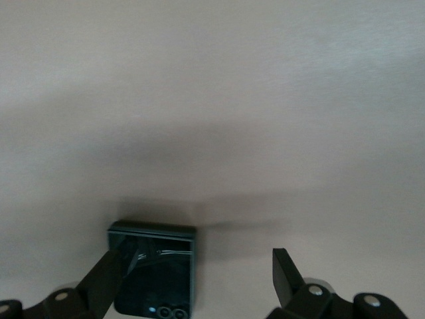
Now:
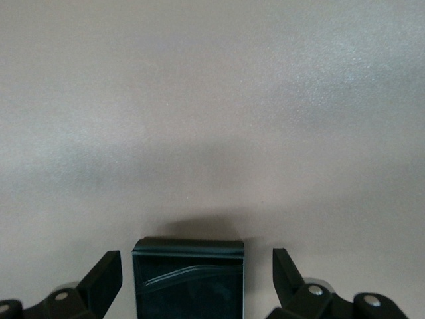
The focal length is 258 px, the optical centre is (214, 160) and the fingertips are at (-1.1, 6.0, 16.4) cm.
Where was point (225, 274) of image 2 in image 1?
[180, 253]
